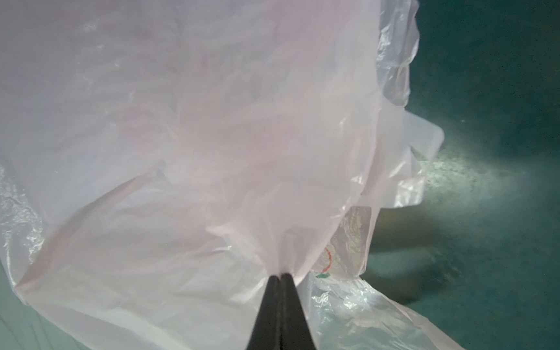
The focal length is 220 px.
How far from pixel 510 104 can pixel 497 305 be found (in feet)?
0.518

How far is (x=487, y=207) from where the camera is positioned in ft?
0.500

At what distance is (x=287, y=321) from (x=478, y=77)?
0.515 ft

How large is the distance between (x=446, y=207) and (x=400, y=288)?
0.085m

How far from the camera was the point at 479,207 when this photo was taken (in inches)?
6.04

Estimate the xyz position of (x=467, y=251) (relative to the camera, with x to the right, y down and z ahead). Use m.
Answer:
(0.145, 0.055, 0.170)

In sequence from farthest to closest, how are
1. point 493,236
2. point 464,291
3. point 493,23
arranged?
point 464,291 → point 493,236 → point 493,23

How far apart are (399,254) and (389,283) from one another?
0.109ft

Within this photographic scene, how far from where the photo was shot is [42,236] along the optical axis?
0.741 ft

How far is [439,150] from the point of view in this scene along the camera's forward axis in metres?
0.145

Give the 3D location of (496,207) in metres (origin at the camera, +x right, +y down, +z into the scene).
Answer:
(0.150, 0.021, 0.151)

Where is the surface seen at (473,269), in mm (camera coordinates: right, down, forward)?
(154, 70, 175)

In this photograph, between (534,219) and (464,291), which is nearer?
(534,219)

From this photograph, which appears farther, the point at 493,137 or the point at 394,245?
the point at 394,245

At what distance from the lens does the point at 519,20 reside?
110mm

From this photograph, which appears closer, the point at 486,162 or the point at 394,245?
the point at 486,162

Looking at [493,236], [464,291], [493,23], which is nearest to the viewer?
[493,23]

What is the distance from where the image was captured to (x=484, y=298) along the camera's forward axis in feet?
0.601

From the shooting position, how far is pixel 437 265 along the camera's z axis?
0.181m

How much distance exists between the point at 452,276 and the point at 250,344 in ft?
0.633

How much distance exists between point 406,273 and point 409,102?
137mm

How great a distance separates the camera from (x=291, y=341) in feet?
0.217

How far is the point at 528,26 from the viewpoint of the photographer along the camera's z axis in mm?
110
